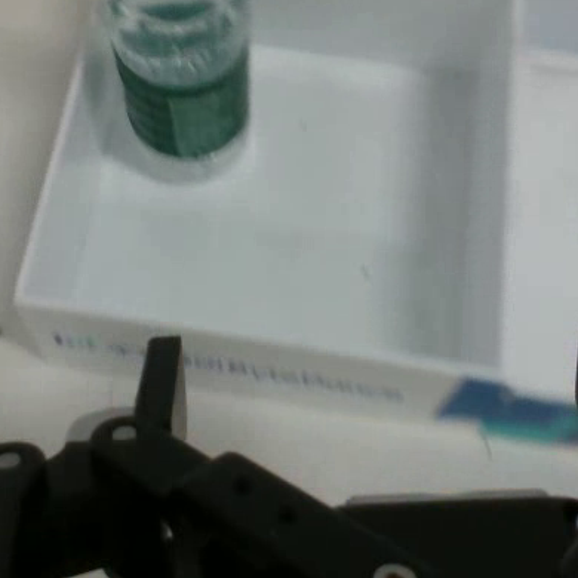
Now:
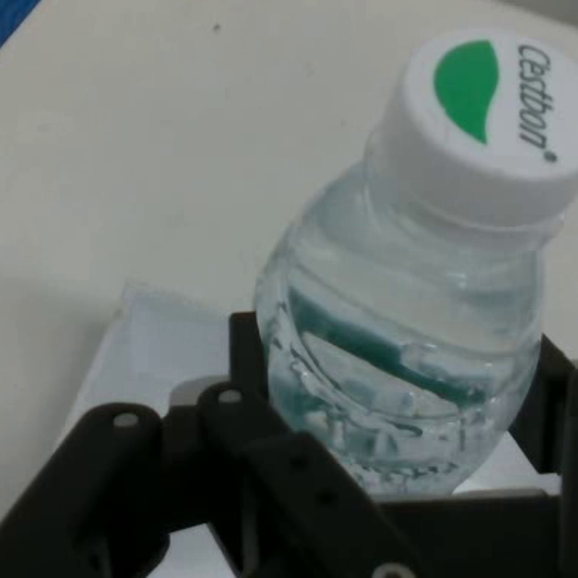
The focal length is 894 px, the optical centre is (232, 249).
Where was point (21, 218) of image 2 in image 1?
out of view
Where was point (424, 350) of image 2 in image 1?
out of view
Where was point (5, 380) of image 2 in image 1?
[30, 48]
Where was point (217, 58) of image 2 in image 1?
out of view
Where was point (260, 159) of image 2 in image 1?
out of view
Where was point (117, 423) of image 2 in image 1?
on the gripper
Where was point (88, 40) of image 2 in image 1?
out of view
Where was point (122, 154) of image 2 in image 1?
out of view
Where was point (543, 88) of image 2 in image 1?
out of view
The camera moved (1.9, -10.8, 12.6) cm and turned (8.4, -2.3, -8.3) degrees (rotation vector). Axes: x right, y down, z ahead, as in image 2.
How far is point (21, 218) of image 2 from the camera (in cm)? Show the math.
Match in image 1: out of view, so can't triangulate
Depth ≈ 43.4 cm
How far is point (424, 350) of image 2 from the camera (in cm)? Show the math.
Match in image 1: out of view, so can't triangulate
Depth ≈ 15.3 cm
